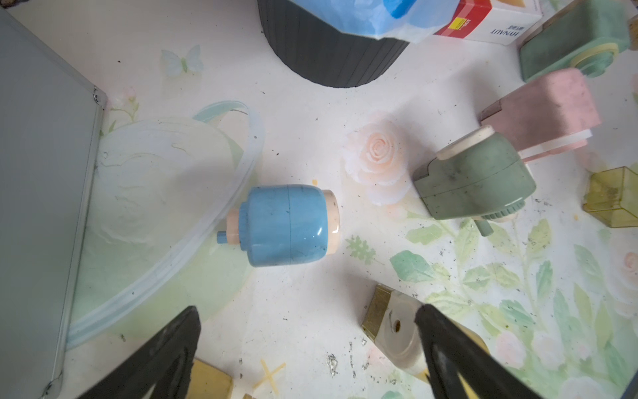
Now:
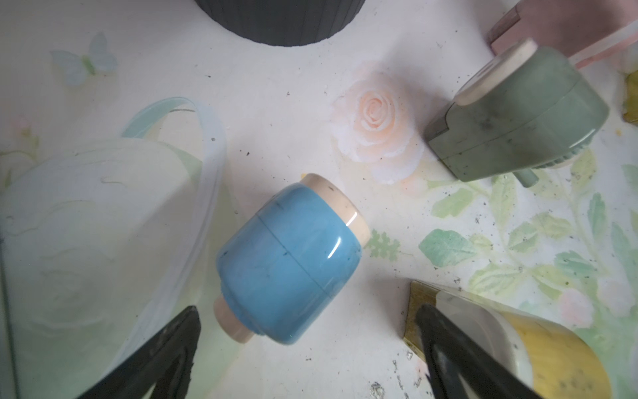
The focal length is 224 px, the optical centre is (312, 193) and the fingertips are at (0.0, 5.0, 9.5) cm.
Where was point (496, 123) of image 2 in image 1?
[458, 177]
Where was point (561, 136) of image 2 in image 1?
[498, 197]
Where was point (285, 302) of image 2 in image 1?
[273, 251]
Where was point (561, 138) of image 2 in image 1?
[498, 198]
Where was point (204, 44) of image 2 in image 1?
[265, 69]
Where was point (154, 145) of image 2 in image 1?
[213, 130]
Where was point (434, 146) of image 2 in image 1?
[418, 186]
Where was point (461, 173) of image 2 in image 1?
[434, 211]
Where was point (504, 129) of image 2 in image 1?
[462, 183]
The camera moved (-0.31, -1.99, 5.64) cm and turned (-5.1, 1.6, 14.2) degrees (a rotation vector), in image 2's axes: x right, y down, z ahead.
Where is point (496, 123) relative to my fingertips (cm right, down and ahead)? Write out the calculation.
Same point in image 1: (458, 177)
Lens distortion: small
Corrected for the turn = (458, 177) rotated by (5.1, -1.6, -14.2) degrees = (441, 123)
Parallax in x = 441 - 496 = -55 px
Pixels from centre = 441 - 312 = 129 px
Depth = (focal length × move right - pixels from centre × move ahead) / parallax = (224 × (-0.31) - 129 × 5.64) / (-55) = (-69.44 - 727.56) / (-55) = -797 / (-55) = 14.5 cm
Right of the camera ≈ 12.0 cm
Down from the camera ≈ -4.2 cm
From the fingertips = (right, down, depth) - fingertips = (12.0, -4.2, 14.5) - (0.0, 5.0, 9.5) = (12.0, -9.2, 5.0) cm
Between the fingers? no
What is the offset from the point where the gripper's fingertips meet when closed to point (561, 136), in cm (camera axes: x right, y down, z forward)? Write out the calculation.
Same point in image 1: (498, 197)
Lens distortion: small
Corrected for the turn = (498, 197) rotated by (5.1, -1.6, -14.2) degrees = (483, 133)
Parallax in x = 483 - 561 = -78 px
Pixels from centre = 483 - 312 = 171 px
Depth = (focal length × move right - pixels from centre × move ahead) / parallax = (224 × (-0.31) - 171 × 5.64) / (-78) = (-69.44 - 964.44) / (-78) = -1033.88 / (-78) = 13.3 cm
Right of the camera ≈ 14.8 cm
Down from the camera ≈ -3.1 cm
From the fingertips = (right, down, depth) - fingertips = (14.8, -3.1, 13.3) - (0.0, 5.0, 9.5) = (14.8, -8.1, 3.8) cm
Between the fingers? no
